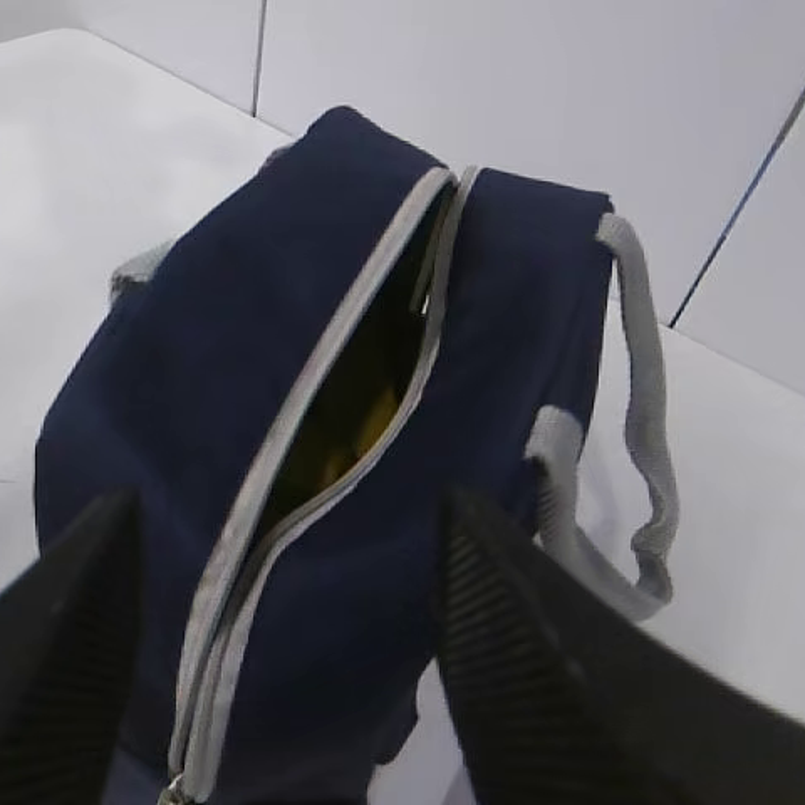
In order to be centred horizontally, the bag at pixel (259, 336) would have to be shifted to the right.
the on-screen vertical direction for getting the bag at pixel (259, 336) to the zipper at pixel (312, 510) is down
